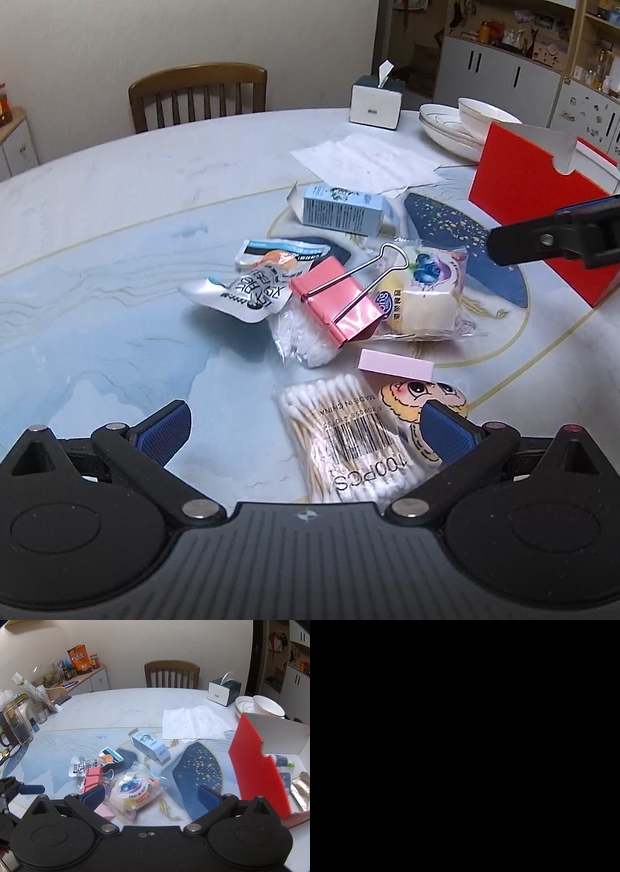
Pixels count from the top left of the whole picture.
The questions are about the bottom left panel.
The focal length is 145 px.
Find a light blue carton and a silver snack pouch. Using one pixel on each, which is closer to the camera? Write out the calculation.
Light blue carton: pixel (151, 746), depth ≈ 29.2 cm
Silver snack pouch: pixel (83, 767), depth ≈ 26.2 cm
Comparison: 26.2 < 29.2
Closer to the camera: silver snack pouch
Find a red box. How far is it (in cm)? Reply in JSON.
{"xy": [257, 767], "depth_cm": 18.0}
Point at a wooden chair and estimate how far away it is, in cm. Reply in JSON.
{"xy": [172, 674], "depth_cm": 108.7}
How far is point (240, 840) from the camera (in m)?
0.040
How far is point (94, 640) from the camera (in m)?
0.906
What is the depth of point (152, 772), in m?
0.287
